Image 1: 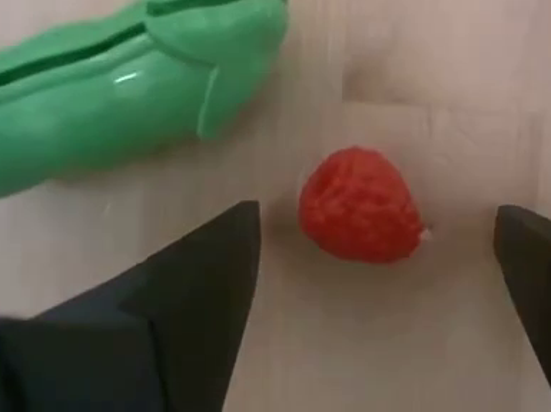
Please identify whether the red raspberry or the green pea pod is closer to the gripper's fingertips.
the red raspberry

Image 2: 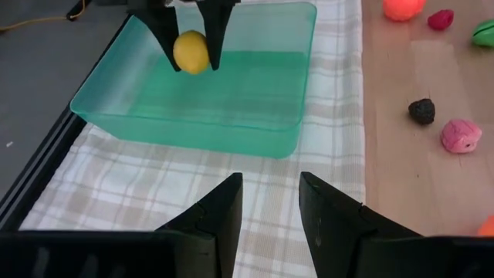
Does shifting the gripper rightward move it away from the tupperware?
yes

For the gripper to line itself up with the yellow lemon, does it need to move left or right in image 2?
left

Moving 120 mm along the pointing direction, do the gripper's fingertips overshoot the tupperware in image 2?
no

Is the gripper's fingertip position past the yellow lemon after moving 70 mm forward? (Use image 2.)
no

